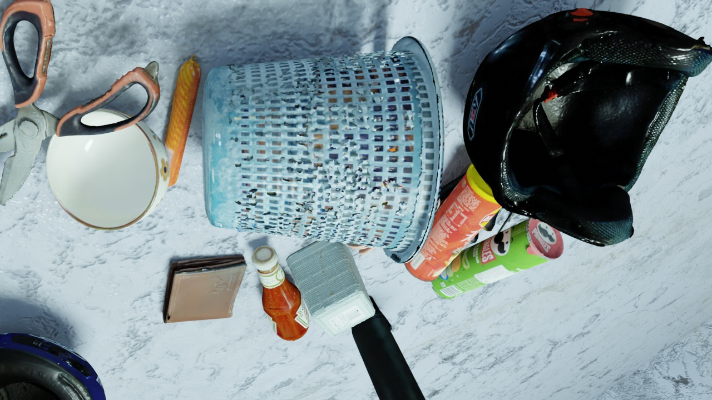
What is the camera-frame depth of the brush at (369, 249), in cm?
72.3
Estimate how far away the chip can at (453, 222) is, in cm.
76.5
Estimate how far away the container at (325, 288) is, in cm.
74.9
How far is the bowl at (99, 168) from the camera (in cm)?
49.5
